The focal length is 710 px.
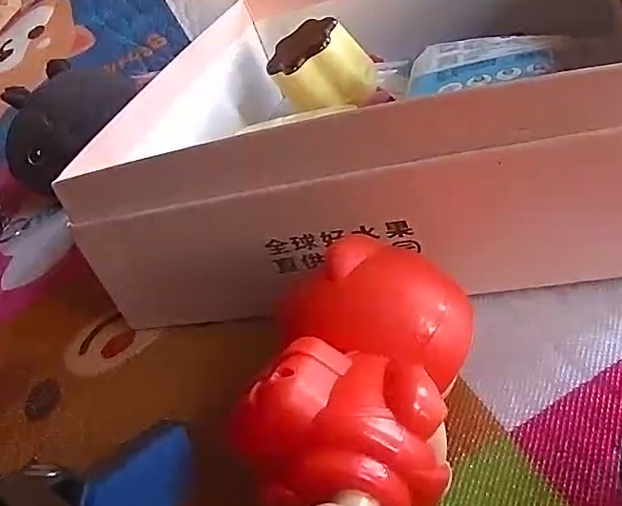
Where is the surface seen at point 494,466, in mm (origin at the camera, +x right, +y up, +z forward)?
(44, -53, 166)

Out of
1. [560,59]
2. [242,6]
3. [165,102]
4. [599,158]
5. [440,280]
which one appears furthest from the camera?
[242,6]

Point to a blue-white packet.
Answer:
(479,66)

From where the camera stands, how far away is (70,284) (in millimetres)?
333

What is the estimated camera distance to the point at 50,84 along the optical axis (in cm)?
40.2

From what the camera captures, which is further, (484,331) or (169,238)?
(169,238)

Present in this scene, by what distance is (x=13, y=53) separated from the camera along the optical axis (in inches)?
21.78

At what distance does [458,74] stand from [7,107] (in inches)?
15.82

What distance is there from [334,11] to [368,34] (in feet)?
0.075

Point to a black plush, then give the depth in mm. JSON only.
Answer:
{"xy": [61, 132], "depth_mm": 386}

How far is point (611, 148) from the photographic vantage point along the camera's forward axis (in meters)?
0.173

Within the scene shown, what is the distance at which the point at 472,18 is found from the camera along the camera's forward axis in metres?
0.347

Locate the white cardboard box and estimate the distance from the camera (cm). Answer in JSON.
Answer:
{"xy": [375, 208], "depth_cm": 20.6}

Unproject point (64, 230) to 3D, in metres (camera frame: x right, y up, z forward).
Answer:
(-0.142, 0.013, 0.390)

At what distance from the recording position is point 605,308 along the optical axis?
19.3 centimetres

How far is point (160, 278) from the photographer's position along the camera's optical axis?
0.820 ft

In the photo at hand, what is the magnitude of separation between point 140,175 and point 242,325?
0.064m

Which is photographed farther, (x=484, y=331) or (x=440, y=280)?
(x=484, y=331)

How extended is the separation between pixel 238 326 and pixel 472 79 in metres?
0.120

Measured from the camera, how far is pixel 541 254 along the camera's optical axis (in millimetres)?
200
